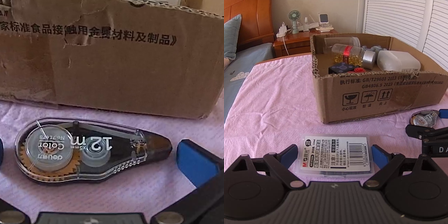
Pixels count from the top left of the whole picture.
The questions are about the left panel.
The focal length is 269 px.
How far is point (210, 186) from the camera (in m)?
0.069
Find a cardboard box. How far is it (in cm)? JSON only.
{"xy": [64, 54], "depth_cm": 13.8}
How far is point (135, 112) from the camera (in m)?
0.164
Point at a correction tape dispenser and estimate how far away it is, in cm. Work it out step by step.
Location: (89, 152)
Edges: (15, 148), (169, 154)
Apparent span = √((169 - 15)² + (154 - 148)²) = 154 px
True span ≈ 8.6 cm
Depth = focal length · true span / apparent span = 269 · 8.6 / 154 = 15.0 cm
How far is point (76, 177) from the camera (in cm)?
13.3
